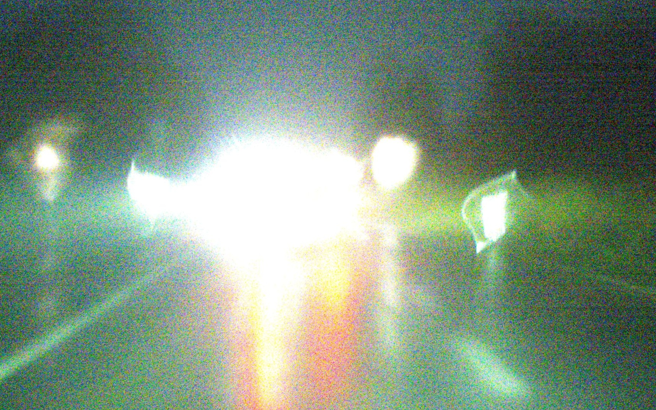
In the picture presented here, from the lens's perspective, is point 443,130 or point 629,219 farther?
point 443,130

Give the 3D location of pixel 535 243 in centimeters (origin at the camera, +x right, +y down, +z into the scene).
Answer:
(544, 101, 3465)

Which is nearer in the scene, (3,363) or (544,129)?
(3,363)

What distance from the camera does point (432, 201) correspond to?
5444 centimetres

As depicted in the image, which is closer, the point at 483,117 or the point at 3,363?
the point at 3,363

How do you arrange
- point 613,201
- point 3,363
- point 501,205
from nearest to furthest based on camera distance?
1. point 3,363
2. point 501,205
3. point 613,201

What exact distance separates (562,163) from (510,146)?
3089mm

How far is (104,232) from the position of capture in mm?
54645

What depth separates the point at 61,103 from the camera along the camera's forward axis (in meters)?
54.1

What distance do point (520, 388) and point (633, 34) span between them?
90.4 ft

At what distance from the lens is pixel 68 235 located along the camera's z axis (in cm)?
5447

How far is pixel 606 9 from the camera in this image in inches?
1421

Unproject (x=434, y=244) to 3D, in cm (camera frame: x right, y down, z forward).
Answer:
(437, 161, 5428)

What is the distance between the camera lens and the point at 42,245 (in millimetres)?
54197

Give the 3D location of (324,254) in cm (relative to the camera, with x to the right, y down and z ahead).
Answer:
(-6, 91, 2424)

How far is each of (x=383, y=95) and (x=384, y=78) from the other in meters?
0.70

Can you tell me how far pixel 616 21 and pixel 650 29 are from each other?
117 centimetres

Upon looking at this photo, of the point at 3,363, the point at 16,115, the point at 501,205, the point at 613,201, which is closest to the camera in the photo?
the point at 3,363

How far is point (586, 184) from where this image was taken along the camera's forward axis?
138ft

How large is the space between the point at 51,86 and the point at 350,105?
12.3 meters

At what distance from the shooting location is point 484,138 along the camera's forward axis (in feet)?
177

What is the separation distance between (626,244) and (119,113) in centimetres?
2772

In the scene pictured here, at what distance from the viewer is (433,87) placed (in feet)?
178
